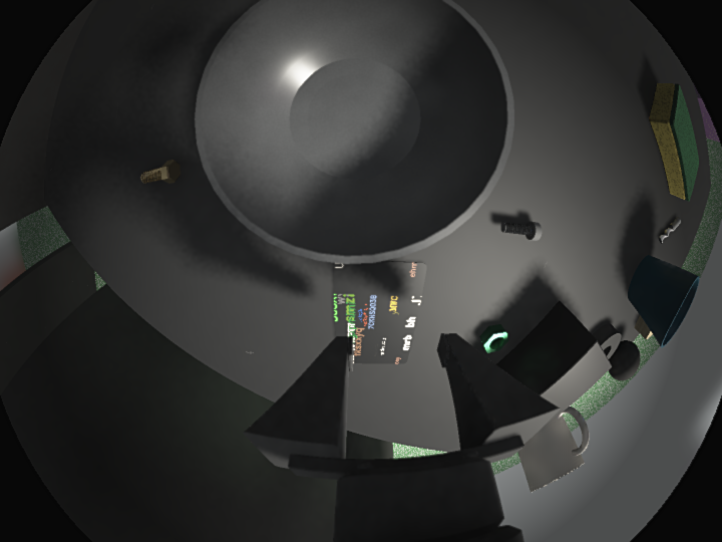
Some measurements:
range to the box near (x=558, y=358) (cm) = 12
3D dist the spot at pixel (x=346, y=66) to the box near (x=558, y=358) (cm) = 22
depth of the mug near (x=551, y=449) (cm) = 17
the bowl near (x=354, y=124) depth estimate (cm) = 10
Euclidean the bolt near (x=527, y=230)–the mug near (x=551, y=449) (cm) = 29
